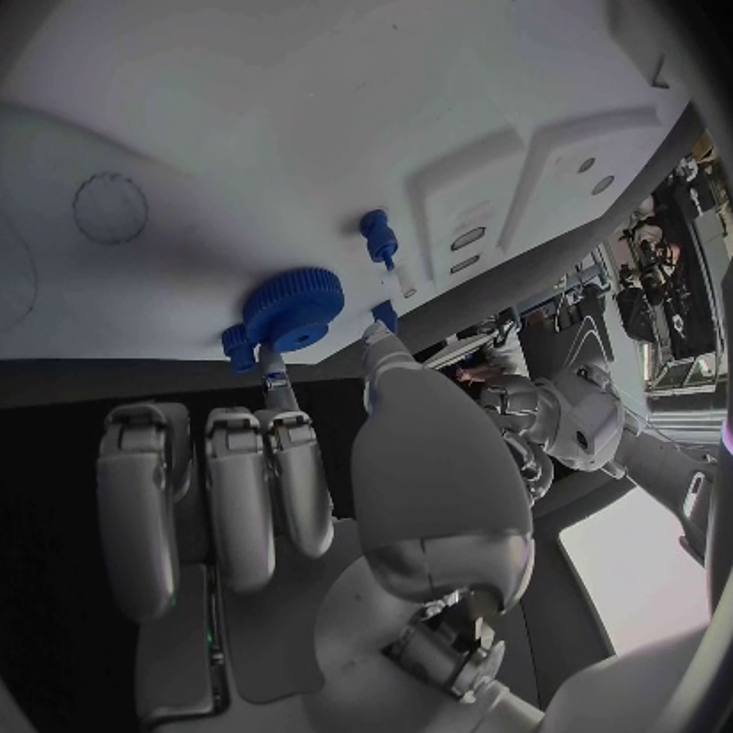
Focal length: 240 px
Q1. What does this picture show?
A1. A robotic hand with grey fingers reaches toward blue gear-like parts at a pale work surface, with another robotic hand and a cluttered room in the background.

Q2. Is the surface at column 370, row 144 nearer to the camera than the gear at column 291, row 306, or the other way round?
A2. surface at column 370, row 144

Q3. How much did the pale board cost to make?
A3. The photo doesn't show what the board cost, so I can't tell.

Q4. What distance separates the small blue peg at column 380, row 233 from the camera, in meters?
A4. 0.098

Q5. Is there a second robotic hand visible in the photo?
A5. Yes, on the right.

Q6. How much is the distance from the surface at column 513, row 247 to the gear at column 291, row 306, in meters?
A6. 0.191

